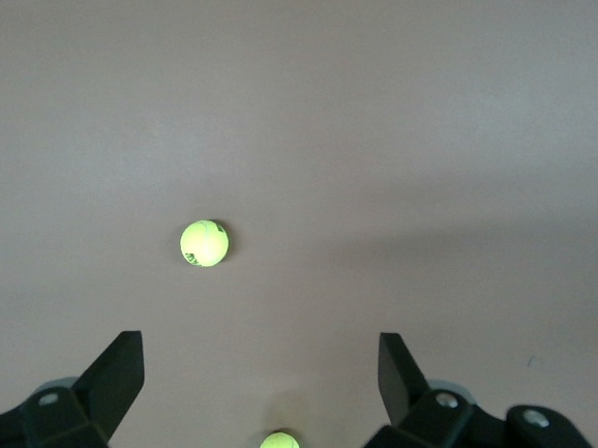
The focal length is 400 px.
how wide would u say the ball seen at <205, 241> is
Round it.
Answer:
7 cm.
What is the depth value of the ball seen at <205, 241>? Round it.
Answer:
58 cm.
